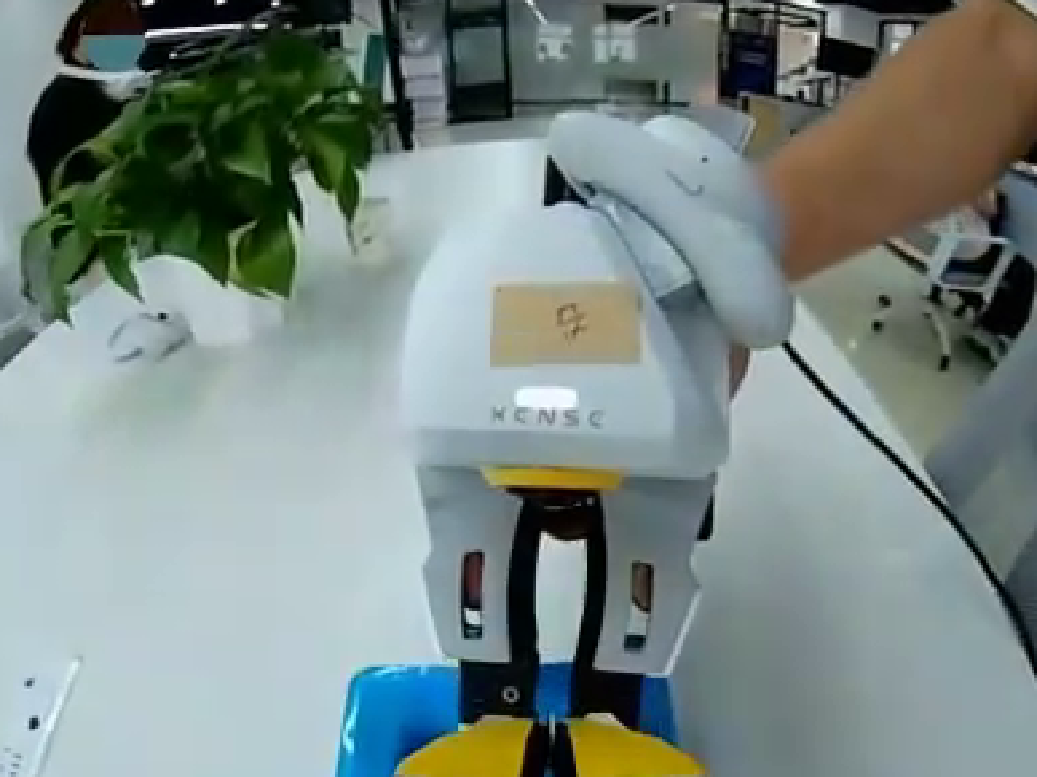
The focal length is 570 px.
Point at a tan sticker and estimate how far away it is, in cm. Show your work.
Location: (582, 322)
Endpoints: (493, 325), (638, 322)
Span in the image = √((638 − 493)² + (325 − 322)²) = 145 px
Physical span ≈ 2.5 cm
Distance from the camera = focal length × physical span ÷ span in the image = 570 × 2.5 ÷ 145 = 9.8 cm
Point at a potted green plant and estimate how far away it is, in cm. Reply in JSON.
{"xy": [191, 175], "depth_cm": 36.5}
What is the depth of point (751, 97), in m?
4.136
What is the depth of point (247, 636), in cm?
27.2
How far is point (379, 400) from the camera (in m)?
0.437
